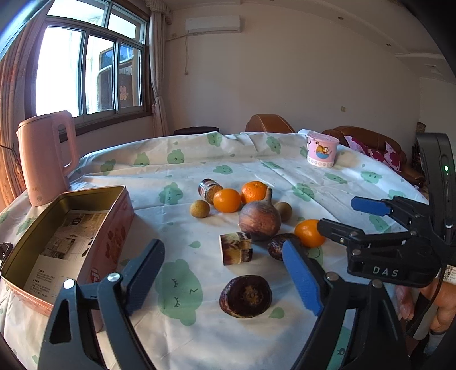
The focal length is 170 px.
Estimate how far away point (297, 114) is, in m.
2.261
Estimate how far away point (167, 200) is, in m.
0.279
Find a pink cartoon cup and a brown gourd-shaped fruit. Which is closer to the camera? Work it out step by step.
Pink cartoon cup: pixel (322, 147), depth ~ 41.0 cm
Brown gourd-shaped fruit: pixel (258, 217), depth ~ 18.1 cm
Comparison: 18.1 < 41.0
Closer to the camera: brown gourd-shaped fruit
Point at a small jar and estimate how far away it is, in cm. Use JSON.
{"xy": [208, 186], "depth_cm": 26.1}
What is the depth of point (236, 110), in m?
2.323
